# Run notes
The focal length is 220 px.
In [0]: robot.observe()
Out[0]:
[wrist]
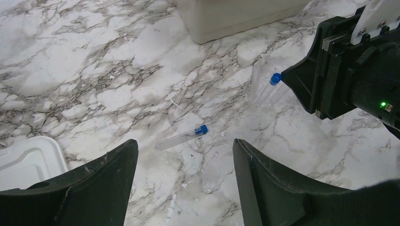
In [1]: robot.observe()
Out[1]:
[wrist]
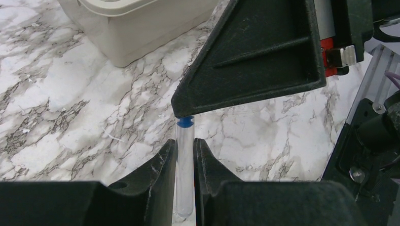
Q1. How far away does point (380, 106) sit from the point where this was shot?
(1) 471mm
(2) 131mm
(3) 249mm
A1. (1)

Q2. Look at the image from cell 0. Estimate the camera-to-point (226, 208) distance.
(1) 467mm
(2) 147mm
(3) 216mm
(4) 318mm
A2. (4)

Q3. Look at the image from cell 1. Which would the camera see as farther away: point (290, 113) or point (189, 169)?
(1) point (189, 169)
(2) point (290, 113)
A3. (2)

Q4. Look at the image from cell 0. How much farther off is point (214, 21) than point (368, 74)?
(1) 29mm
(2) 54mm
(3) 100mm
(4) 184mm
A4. (4)

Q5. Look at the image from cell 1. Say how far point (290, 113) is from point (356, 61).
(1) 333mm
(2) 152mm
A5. (1)

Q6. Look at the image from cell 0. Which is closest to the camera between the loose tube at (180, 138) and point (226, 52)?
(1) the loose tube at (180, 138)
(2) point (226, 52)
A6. (1)

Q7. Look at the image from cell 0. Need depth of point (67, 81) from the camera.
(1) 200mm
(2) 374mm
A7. (2)

